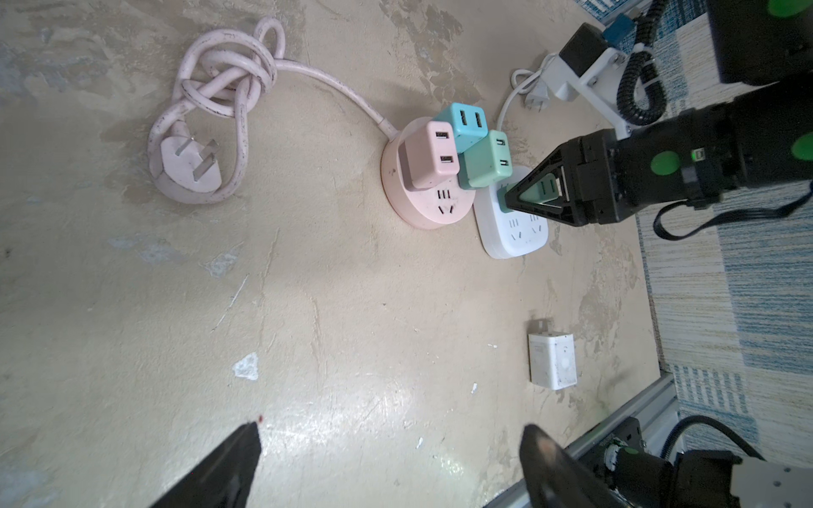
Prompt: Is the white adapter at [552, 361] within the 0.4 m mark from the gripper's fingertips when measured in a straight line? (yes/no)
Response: Yes

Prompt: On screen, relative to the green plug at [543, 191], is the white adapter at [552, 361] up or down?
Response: down

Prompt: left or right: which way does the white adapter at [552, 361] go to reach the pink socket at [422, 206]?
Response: left

